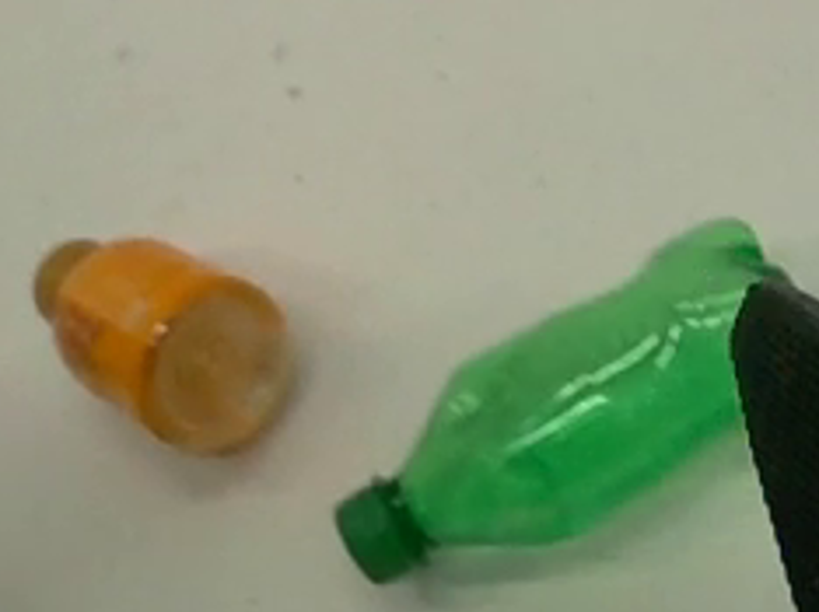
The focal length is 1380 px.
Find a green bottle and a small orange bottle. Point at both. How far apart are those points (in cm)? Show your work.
Green bottle: at (568, 421), depth ≈ 41.7 cm
Small orange bottle: at (169, 337), depth ≈ 46.9 cm
Difference in the image plane ≈ 12.8 cm
Depth difference = 46.9 - 41.7 = 5.2 cm
Straight-line distance = √(difference in the image plane² + depth difference²) = √(12.8² + 5.2²) = 13.8 cm
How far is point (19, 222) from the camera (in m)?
0.64
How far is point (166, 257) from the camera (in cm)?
50.3
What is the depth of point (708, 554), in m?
0.42
